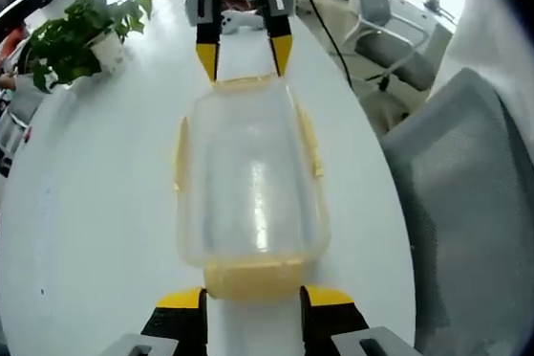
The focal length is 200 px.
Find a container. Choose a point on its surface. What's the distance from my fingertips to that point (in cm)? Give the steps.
Where the fingertips would meet: pixel (249, 272), depth ≈ 12.4 cm
Container: pixel (252, 216), depth ≈ 20.5 cm
Ahead = object depth - fingertip depth = 20.5 - 12.4 = 8.1 cm
Right of the fingertips ≈ 0.2 cm
Down from the fingertips ≈ -2.8 cm
Straight-line distance = sqrt(ahead^2 + right^2 + down^2) = sqrt(8.1^2 + 0.2^2 + (-2.8)^2) = 8.6 cm
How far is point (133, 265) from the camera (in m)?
0.199
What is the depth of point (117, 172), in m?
0.248
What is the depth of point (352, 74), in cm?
128.8
